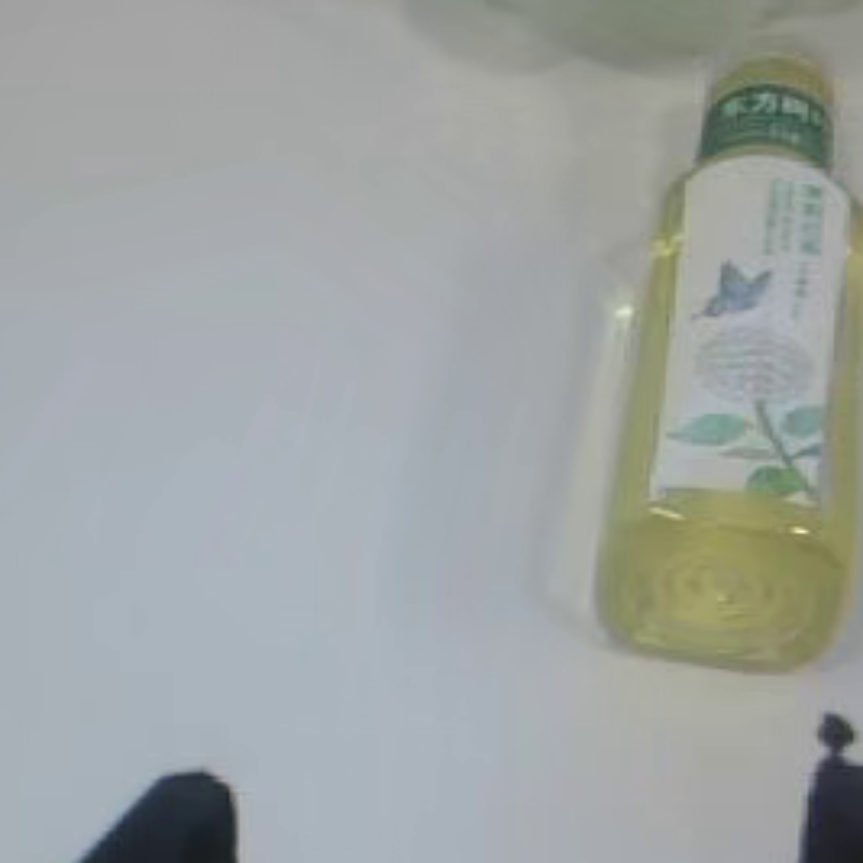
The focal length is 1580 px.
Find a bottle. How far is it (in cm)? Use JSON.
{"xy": [732, 515], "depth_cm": 36.1}
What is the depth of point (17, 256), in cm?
48.7
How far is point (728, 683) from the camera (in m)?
0.400
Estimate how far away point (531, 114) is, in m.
0.534
